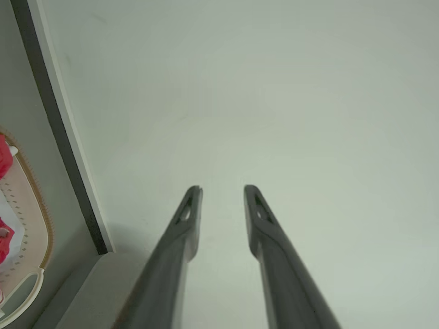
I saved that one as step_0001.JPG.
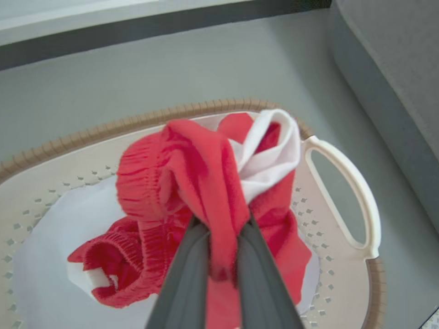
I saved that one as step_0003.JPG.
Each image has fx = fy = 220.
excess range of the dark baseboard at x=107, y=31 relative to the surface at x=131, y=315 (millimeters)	157
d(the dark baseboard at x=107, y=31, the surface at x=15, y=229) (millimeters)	321
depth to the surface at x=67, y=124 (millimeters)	327
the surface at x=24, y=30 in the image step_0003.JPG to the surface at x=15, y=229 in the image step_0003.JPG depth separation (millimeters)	107
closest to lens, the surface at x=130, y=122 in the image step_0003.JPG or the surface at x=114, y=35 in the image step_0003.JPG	surface at x=130, y=122 in the image step_0003.JPG
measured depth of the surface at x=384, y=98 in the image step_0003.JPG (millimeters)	321
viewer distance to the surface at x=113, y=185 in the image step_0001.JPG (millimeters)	688
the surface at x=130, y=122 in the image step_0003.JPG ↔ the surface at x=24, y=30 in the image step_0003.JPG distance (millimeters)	264
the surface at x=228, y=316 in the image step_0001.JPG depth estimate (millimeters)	1012
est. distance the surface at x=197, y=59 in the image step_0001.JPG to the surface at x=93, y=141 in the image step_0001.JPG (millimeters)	364
